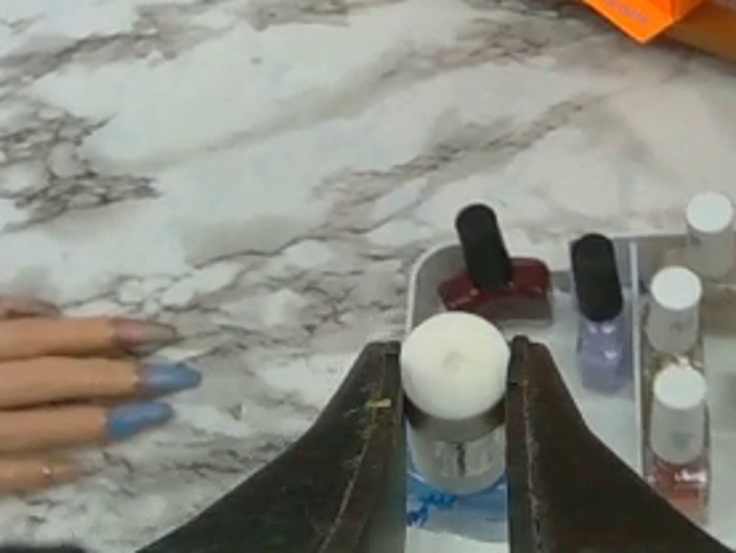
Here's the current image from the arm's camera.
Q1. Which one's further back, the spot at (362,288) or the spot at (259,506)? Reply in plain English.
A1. The spot at (362,288) is more distant.

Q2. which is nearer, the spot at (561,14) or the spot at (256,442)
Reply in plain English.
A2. The spot at (256,442), I think.

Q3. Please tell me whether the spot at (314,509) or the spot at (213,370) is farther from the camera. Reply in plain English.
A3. Looks like the spot at (213,370).

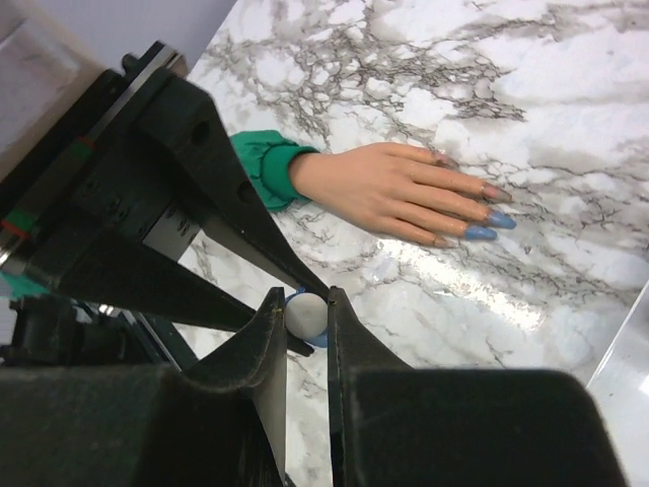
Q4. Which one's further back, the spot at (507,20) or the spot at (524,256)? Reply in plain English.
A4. The spot at (507,20) is more distant.

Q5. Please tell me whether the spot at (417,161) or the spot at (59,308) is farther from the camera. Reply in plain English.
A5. Looks like the spot at (59,308).

